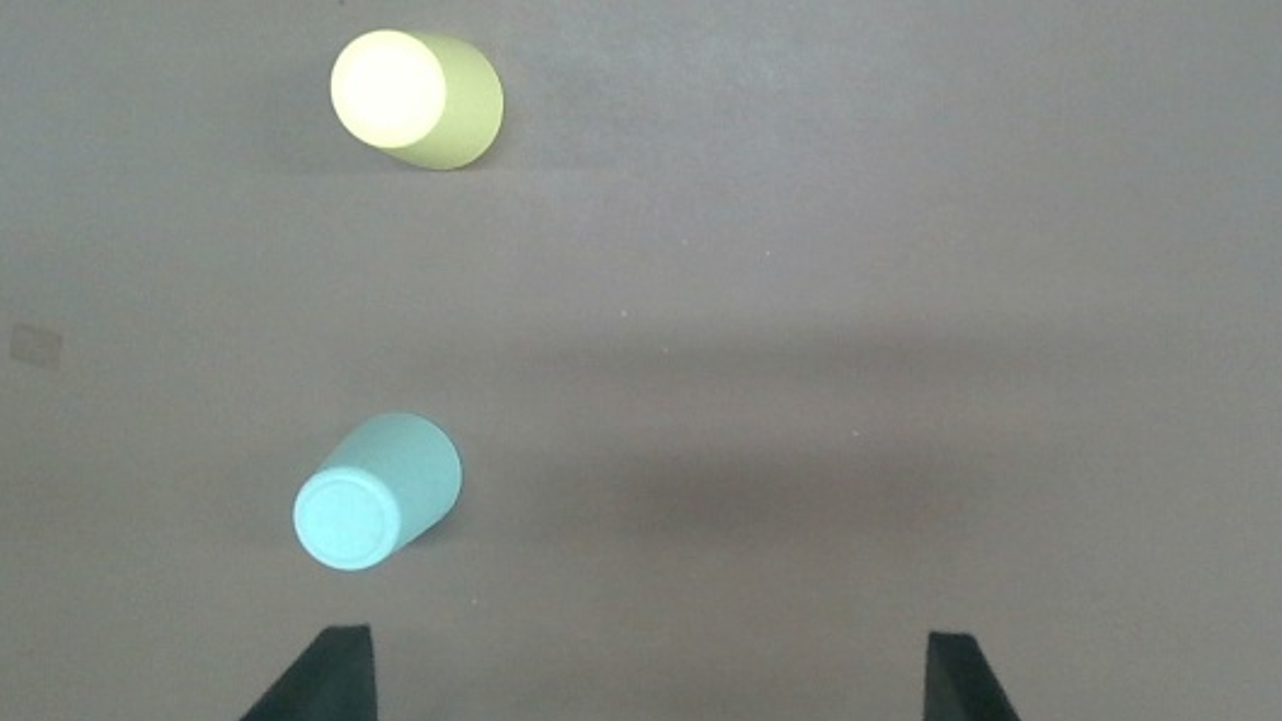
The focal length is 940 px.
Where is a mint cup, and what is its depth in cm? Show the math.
Pixel: (385, 485)
Opposite edges: (308, 550), (444, 434)
Span in pixels = sqrt((444 - 308)^2 + (550 - 434)^2) = 179 px
Physical span: about 9.8 cm
Depth = focal length * physical span / span in pixels = 940 * 9.8 / 179 = 51.5 cm
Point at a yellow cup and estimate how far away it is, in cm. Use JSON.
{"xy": [417, 93], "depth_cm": 45.2}
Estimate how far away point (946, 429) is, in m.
0.56
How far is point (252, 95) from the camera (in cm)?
53.5
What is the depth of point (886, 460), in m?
0.56
